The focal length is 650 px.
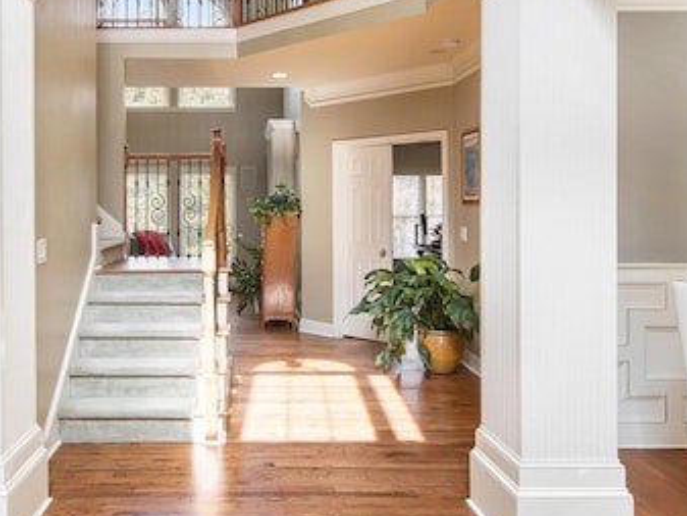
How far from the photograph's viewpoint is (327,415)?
433 cm

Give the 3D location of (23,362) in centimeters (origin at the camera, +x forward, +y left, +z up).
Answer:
(260, 135, -44)

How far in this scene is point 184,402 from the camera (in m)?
3.80

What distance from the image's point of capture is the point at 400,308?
557 centimetres

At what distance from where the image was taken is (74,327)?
3.79 meters

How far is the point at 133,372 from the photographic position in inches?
149

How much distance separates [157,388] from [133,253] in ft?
12.4

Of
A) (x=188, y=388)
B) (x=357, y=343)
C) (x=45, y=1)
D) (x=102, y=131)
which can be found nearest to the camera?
(x=45, y=1)

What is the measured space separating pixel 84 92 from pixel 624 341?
133 inches

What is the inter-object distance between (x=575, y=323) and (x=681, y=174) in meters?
1.71

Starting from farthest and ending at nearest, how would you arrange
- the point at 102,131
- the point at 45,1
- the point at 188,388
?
the point at 102,131 > the point at 188,388 > the point at 45,1

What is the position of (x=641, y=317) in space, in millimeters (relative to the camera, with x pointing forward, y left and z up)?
(3890, -1594, -315)

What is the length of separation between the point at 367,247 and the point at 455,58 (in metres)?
2.16

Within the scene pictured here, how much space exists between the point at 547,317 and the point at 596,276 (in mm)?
244

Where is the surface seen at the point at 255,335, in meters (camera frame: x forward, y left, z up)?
(7.06, 0.97, -0.84)

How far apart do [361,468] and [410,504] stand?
1.52ft

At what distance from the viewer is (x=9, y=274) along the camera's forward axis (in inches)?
95.7

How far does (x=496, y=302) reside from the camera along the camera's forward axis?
9.26 feet

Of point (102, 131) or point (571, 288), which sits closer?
point (571, 288)

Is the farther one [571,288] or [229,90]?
[229,90]

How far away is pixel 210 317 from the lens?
148 inches

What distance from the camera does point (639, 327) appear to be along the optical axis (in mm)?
3889
